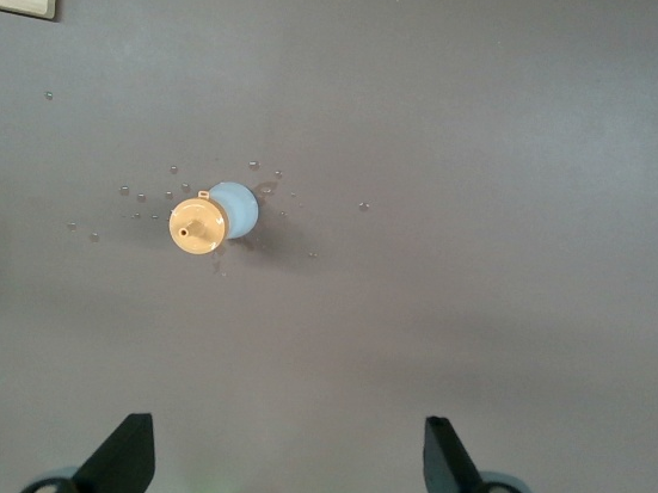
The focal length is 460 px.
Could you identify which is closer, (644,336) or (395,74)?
(395,74)

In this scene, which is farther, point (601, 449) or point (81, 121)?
point (601, 449)

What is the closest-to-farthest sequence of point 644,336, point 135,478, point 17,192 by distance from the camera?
1. point 135,478
2. point 17,192
3. point 644,336

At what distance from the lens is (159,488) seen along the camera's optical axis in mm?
659

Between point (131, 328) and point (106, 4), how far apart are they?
0.404 m

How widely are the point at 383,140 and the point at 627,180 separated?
1.027 ft

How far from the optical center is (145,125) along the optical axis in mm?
569

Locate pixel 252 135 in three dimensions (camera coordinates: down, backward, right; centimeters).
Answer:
(-13.7, -57.2, -9.4)

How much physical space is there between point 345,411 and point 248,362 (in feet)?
0.497

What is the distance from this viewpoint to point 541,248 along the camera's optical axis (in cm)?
60.0

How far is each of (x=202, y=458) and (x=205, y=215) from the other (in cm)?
40.7

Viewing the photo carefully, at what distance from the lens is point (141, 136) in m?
0.571

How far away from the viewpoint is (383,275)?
0.605 m

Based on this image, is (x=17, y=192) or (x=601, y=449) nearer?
(x=17, y=192)

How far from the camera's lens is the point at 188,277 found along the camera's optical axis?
0.604 m

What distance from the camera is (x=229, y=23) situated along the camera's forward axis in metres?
0.549

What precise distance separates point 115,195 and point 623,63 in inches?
25.44

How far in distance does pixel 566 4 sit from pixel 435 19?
15.5 centimetres

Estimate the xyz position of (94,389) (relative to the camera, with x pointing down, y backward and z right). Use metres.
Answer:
(0.200, -0.631, -0.327)

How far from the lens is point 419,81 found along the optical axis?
0.563 m

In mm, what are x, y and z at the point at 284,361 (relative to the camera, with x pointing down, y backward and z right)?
(156, -625, -60)

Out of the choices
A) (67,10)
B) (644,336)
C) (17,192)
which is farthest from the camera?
(644,336)

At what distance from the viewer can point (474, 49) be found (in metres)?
0.557
